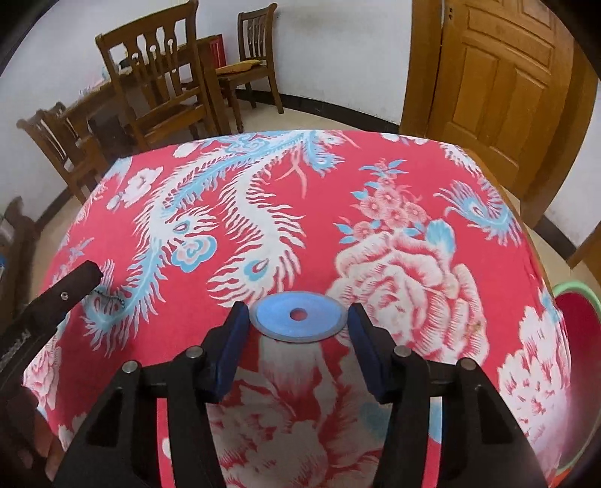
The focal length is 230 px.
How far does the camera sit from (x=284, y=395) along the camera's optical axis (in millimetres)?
104

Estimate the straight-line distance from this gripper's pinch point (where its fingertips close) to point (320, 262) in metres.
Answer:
0.04

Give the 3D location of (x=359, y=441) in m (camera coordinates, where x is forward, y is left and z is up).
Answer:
(0.085, -0.031, -0.100)

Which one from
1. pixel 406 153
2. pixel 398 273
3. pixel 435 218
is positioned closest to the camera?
pixel 398 273

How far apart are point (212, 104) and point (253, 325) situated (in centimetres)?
129.8

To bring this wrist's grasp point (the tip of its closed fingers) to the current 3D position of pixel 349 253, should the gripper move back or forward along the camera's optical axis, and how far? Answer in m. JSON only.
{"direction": "forward", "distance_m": 0.024}

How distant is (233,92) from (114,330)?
1.51m

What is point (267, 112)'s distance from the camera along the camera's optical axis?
1615 millimetres

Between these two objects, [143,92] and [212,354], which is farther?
[143,92]

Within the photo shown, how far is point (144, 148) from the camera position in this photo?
761 millimetres

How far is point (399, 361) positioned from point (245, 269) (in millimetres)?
113

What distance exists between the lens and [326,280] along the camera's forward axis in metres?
0.14

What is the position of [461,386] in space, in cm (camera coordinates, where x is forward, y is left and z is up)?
(5.0, -5.2, -4.4)

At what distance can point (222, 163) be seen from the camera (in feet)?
0.76

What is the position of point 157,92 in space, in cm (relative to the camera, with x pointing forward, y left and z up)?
(65.5, 58.2, 64.6)

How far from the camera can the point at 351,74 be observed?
1082mm

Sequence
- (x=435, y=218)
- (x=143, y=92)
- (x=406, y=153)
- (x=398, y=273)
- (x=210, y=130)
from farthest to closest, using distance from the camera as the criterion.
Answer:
(x=210, y=130)
(x=143, y=92)
(x=406, y=153)
(x=435, y=218)
(x=398, y=273)

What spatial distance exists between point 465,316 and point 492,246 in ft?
0.26

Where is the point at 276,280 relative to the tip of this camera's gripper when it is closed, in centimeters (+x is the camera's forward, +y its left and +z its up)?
(1.6, 1.5, 1.6)

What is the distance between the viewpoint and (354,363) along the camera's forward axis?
0.11 m

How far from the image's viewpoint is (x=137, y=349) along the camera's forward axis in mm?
119

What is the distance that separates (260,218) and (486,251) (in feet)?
0.62

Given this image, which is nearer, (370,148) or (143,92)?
(370,148)

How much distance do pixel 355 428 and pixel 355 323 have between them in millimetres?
59

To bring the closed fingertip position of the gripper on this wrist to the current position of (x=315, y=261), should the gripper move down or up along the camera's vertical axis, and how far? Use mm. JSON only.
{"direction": "up", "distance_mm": 28}

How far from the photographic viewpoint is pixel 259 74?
4.008ft

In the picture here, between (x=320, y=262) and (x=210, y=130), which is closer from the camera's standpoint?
(x=320, y=262)
